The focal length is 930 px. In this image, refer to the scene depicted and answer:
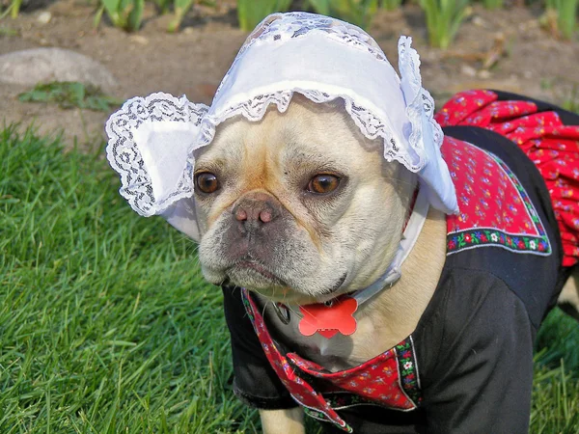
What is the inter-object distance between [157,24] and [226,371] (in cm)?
287

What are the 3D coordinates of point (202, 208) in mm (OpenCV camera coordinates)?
(-210, -20, 2242)

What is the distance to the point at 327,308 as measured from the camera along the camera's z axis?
2.24 metres

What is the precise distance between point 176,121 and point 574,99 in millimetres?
3268

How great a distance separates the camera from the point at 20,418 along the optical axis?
2.40 m

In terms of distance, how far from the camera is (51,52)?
4320mm

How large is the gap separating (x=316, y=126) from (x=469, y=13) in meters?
4.39

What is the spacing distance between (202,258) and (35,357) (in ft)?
2.51

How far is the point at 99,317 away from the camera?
2.92 m

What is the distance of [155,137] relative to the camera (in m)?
2.26

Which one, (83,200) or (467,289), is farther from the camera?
(83,200)

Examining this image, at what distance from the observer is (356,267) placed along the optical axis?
6.98 feet

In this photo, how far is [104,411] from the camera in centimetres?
254

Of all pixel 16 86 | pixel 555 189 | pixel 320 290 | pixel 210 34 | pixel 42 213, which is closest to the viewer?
pixel 320 290

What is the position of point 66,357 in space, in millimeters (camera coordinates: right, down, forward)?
(-643, 404, 2678)

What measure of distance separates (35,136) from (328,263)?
2007 mm

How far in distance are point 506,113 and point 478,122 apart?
3.4 inches

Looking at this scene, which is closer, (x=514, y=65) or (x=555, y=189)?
(x=555, y=189)

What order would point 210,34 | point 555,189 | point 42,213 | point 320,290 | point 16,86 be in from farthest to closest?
point 210,34 → point 16,86 → point 42,213 → point 555,189 → point 320,290

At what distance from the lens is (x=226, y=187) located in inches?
84.7

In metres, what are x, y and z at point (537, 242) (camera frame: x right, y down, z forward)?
(0.65, 0.07, 2.43)

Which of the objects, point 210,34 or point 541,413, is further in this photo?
point 210,34

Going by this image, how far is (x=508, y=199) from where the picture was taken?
7.98ft
